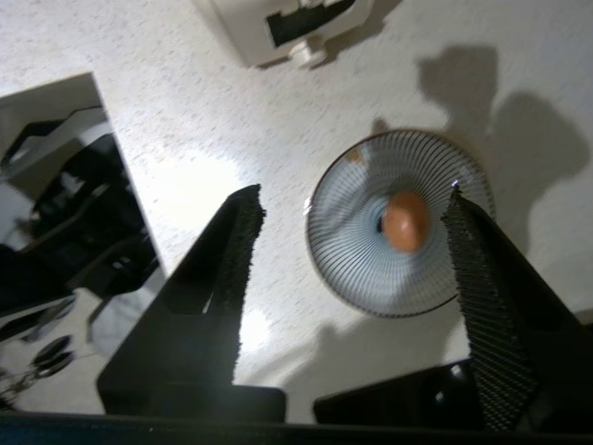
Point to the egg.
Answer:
[406,220]

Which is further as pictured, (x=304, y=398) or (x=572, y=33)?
(x=304, y=398)

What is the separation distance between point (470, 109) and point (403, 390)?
0.302m

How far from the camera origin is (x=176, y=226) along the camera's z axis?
0.397 meters

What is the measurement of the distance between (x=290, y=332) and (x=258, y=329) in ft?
0.112

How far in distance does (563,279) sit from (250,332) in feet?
1.102

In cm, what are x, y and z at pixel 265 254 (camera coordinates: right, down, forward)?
(-3.2, 3.4, 41.0)

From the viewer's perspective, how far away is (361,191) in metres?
0.369

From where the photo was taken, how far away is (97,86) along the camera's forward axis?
375mm

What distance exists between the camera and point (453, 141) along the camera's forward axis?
1.170ft

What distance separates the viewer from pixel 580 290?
40.3 cm

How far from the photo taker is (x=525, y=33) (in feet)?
1.105

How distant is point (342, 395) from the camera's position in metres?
0.438

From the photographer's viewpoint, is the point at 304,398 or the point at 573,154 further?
the point at 304,398

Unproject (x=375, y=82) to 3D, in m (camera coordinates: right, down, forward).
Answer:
(0.071, -0.126, 0.353)

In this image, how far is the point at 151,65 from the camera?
36.5 cm

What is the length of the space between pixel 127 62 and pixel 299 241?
0.758 feet
